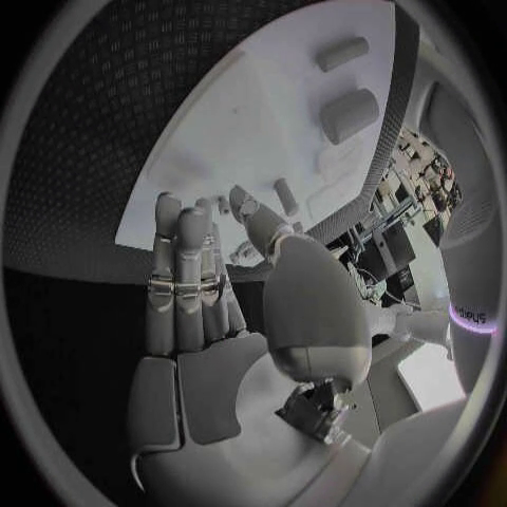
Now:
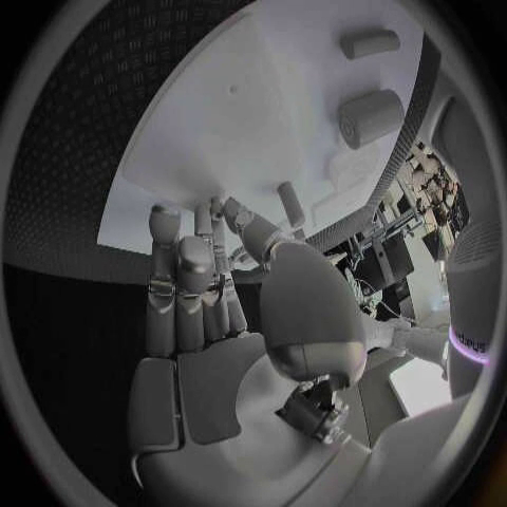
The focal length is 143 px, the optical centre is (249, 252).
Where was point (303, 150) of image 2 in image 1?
[293, 150]
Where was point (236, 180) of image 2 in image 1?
[238, 180]
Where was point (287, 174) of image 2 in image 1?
[281, 172]
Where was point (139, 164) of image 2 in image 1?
[160, 170]
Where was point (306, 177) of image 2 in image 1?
[299, 174]
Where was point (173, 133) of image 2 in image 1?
[188, 145]
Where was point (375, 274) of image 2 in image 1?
[377, 264]
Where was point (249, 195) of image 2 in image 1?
[250, 193]
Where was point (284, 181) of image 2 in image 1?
[279, 178]
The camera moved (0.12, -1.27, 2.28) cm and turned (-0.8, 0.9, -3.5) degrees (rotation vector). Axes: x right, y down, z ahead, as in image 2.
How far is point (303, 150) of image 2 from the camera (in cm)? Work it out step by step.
Same point in image 1: (293, 150)
Lens distortion: too large to triangulate
Depth by eye ~ 11.8 cm
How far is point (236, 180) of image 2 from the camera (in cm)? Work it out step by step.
Same point in image 1: (238, 180)
Lens distortion: too large to triangulate
Depth by eye ~ 11.2 cm
